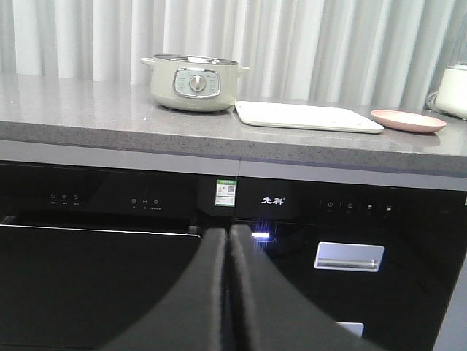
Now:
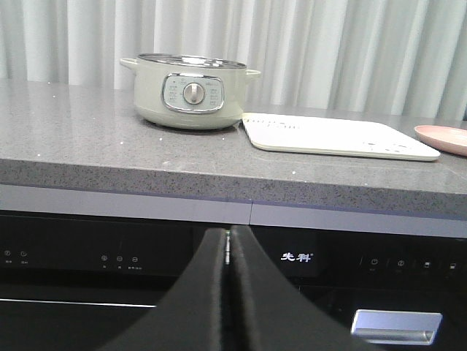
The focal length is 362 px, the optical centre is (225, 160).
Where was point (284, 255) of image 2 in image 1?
[263, 199]
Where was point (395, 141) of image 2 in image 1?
[354, 120]
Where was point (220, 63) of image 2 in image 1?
[217, 61]
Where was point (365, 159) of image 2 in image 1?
[326, 132]
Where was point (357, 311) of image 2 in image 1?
[319, 243]
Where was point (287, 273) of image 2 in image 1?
[266, 213]
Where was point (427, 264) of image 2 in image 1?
[369, 206]
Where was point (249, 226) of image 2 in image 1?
[238, 177]
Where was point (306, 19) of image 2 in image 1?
[289, 26]
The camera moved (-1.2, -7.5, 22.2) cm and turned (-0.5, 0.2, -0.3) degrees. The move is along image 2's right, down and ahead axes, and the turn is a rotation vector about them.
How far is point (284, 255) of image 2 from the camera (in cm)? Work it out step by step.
Match in image 1: (263, 199)
Lens distortion: small
Without the rotation = (263, 199) rotated by (0.5, -0.2, 0.3) degrees = (261, 196)
Parallax in y = 196 - 255 = -59 px
Pixels from centre = 196 - 160 = 36 px
Depth = (focal length * move down - pixels from centre * move ahead) / parallax = (362 * (-7.5) - 36 * 22.2) / (-59) = (-2715 - 799.2) / (-59) = -3514.2 / (-59) = 59.6 cm
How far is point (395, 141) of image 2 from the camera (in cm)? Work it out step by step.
Match in image 1: (354, 120)
Lens distortion: small
Without the rotation = (354, 120) rotated by (0.5, -0.2, 0.3) degrees = (353, 118)
Parallax in x = 353 - 395 = -42 px
Pixels from centre = 353 - 225 = 128 px
Depth = (focal length * move right - pixels from centre * move ahead) / parallax = (362 * (-1.2) - 128 * 22.2) / (-42) = (-434.4 - 2841.6) / (-42) = -3276 / (-42) = 78.0 cm
